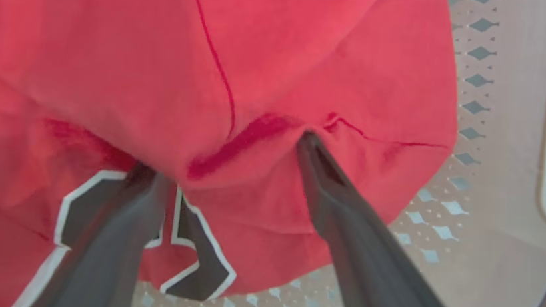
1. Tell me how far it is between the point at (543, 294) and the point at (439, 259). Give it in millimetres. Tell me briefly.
The straight-line distance between the point at (543, 294) and the point at (439, 259) is 37 mm.
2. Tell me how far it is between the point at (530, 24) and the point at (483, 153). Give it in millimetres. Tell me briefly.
The straight-line distance between the point at (530, 24) and the point at (483, 153) is 56 mm.
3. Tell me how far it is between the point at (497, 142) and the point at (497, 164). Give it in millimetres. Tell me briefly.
The straight-line distance between the point at (497, 142) and the point at (497, 164) is 9 mm.
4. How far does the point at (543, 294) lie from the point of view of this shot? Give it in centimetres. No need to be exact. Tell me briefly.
The depth of the point at (543, 294) is 13 cm.
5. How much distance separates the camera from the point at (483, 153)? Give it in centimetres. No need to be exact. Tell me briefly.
The point at (483, 153) sits 15 cm from the camera.
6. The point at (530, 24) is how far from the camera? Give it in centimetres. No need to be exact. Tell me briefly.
The point at (530, 24) appears at a camera distance of 13 cm.
